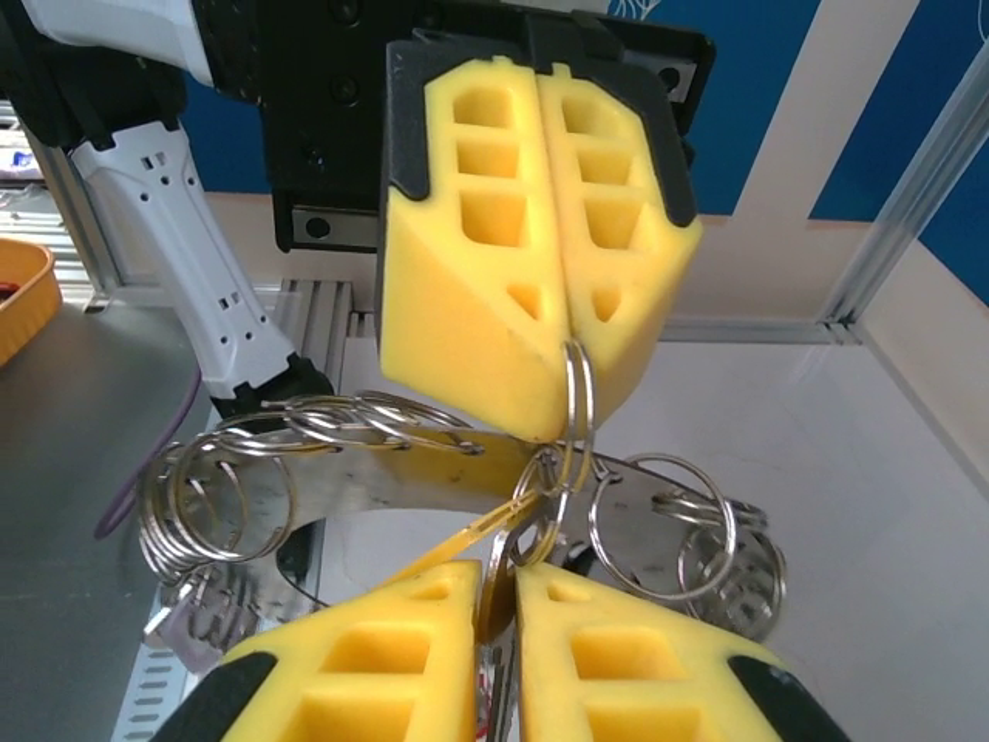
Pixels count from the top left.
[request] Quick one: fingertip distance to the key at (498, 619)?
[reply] 0.7cm
